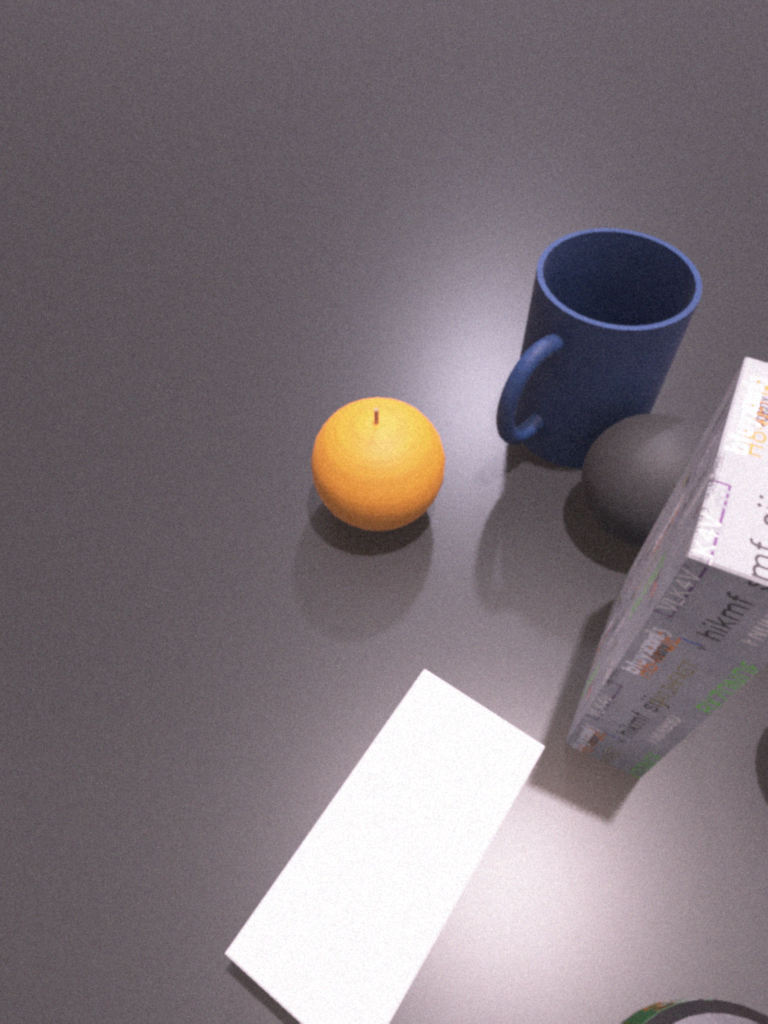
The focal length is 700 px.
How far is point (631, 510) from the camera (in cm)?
34.9
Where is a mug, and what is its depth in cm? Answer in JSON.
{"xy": [592, 353], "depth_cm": 35.3}
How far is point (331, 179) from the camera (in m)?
0.612
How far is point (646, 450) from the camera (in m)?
0.345
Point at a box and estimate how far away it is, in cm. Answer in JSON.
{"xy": [688, 597], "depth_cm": 20.4}
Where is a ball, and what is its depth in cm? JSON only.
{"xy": [636, 472], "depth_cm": 34.4}
